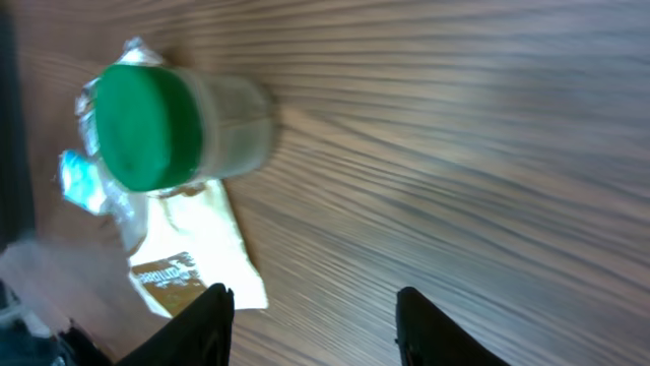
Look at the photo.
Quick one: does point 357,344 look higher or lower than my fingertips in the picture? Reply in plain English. In the picture, point 357,344 appears lower than the fingertips.
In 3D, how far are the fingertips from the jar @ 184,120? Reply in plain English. It's 4.4 inches.
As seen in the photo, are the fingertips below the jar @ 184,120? Yes.
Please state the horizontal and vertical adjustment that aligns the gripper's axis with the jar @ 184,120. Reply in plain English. Move the gripper 2.6 inches left and 1.3 inches up.
